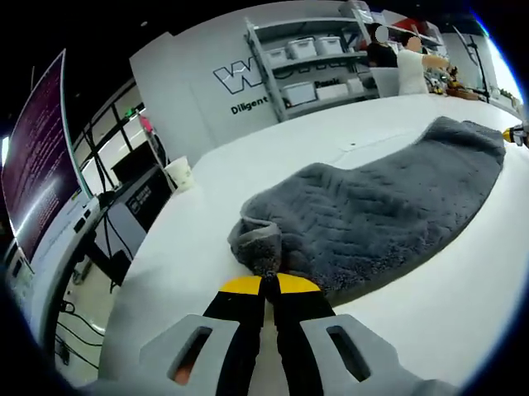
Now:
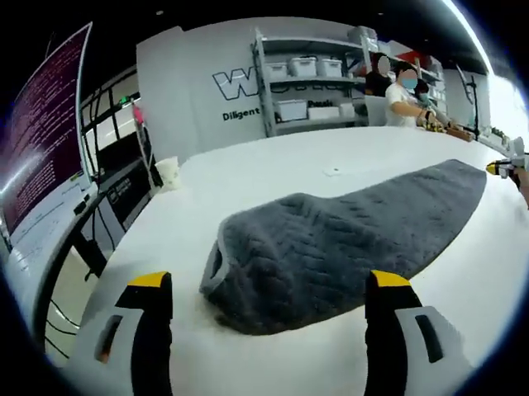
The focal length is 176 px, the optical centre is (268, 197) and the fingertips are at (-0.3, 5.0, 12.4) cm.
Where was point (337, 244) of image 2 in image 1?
[363, 214]
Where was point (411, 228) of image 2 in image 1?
[439, 193]
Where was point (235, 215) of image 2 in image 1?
[257, 196]
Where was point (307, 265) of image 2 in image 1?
[332, 237]
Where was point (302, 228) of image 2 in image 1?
[324, 200]
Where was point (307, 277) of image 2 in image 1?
[332, 249]
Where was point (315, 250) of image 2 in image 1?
[340, 222]
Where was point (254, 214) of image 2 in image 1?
[276, 191]
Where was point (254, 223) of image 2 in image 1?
[275, 202]
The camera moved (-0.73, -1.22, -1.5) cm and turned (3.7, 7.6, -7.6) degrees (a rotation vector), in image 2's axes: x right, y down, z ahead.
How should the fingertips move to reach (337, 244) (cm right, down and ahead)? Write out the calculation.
In image 1: (363, 214)
Lens distortion: too large to triangulate
Depth by eye: about 17.5 cm
Right of the camera: about 7.5 cm
Down from the camera: about 5.1 cm
From the fingertips = (right, down, depth) - fingertips = (7.5, 5.1, 17.5) - (-0.3, 5.0, 12.4) = (7.8, 0.1, 5.1) cm
Between the fingers? no
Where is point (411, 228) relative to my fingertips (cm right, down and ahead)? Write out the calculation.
In image 1: (439, 193)
Lens distortion: too large to triangulate
Depth by eye: about 16.5 cm
Right of the camera: about 18.1 cm
Down from the camera: about 3.9 cm
From the fingertips = (right, down, depth) - fingertips = (18.1, 3.9, 16.5) - (-0.3, 5.0, 12.4) = (18.4, -1.1, 4.1) cm
Between the fingers? no
